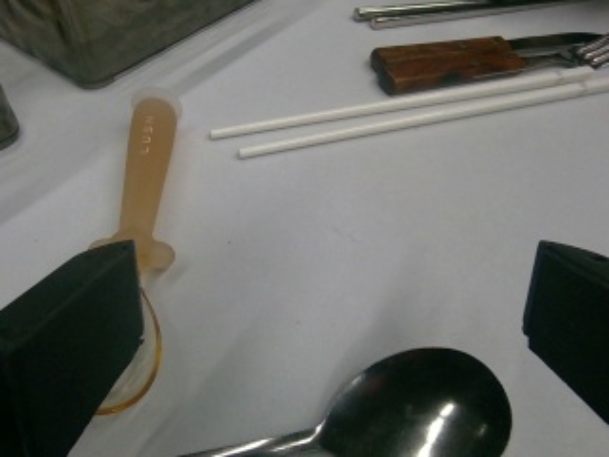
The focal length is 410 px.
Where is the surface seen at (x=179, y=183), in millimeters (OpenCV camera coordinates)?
(-51, -18, 168)

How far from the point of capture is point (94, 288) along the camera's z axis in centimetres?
6.8

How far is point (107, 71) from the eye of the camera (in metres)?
0.192

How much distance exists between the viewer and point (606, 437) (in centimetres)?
13.3

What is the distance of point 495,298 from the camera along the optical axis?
0.158 metres

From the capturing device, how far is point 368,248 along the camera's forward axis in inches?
6.41

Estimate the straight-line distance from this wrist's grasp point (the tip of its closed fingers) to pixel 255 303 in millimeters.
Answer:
41

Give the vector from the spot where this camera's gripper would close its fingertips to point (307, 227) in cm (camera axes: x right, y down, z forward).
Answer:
(-0.6, -0.8, 5.1)

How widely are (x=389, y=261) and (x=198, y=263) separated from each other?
0.235ft

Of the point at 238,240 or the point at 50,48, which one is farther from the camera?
the point at 50,48

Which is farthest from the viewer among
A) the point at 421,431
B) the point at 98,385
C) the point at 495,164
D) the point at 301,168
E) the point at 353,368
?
the point at 495,164

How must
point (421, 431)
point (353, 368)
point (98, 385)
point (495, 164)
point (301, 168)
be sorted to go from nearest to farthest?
point (98, 385) < point (421, 431) < point (353, 368) < point (301, 168) < point (495, 164)

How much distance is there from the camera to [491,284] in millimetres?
161

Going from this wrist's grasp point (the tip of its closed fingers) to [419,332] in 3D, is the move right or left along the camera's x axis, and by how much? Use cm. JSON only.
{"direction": "right", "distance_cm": 3.3}

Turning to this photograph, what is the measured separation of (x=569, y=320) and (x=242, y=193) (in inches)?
4.84

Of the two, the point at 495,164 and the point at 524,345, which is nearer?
the point at 524,345

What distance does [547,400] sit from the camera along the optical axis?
13.7cm

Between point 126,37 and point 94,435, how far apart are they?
6.63 inches

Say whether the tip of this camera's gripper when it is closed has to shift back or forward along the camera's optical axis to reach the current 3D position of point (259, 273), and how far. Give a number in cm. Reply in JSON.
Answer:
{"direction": "forward", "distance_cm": 3.5}

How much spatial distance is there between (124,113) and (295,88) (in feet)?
0.282

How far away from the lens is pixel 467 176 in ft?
0.643

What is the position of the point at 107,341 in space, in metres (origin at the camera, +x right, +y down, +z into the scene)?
(-0.035, 0.020, 0.072)

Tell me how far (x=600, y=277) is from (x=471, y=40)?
226 millimetres

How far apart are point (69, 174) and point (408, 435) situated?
0.153 metres

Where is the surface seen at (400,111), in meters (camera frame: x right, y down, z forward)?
(0.051, -0.062, 0.220)

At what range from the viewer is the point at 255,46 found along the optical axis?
0.770 ft
